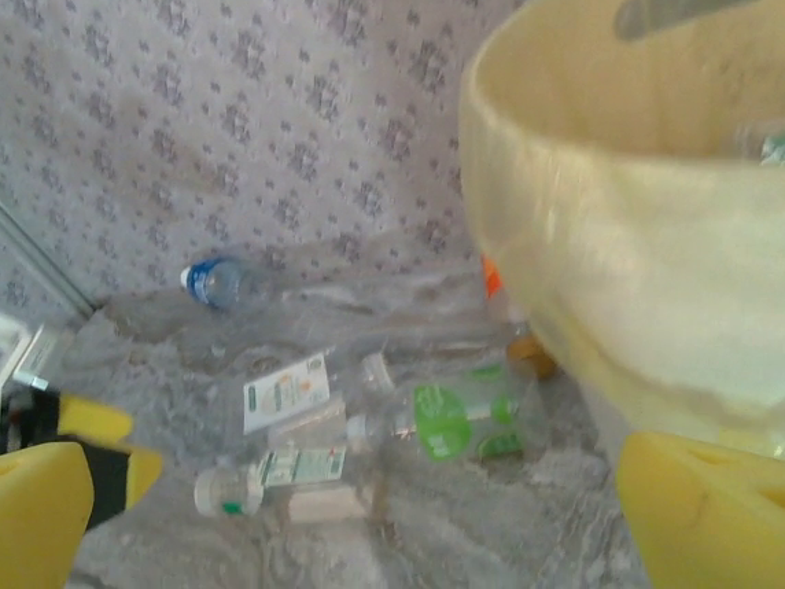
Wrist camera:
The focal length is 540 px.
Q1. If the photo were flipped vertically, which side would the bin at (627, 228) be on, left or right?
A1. right

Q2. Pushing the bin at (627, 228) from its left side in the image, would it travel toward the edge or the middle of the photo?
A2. the edge

